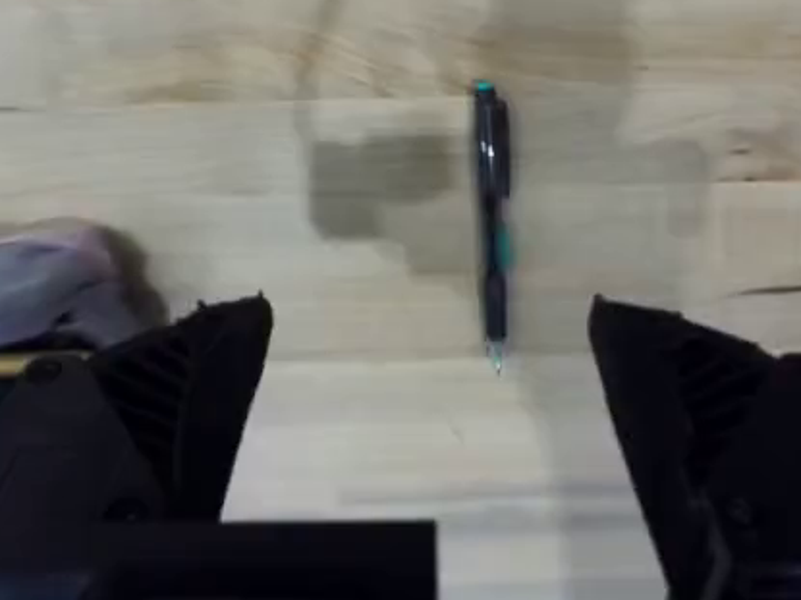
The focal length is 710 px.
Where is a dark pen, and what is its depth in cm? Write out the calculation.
Pixel: (491, 130)
Edges: (489, 83), (501, 370)
Size in pixels = sqrt((501 - 489)^2 + (370 - 83)^2) = 287 px
Physical size ≈ 15.0 cm
Distance from the camera = focal length * physical size / size in pixels = 710 * 15.0 / 287 = 37.1 cm
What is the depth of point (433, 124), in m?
0.344
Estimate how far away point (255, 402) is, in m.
0.386
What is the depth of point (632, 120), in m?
0.344
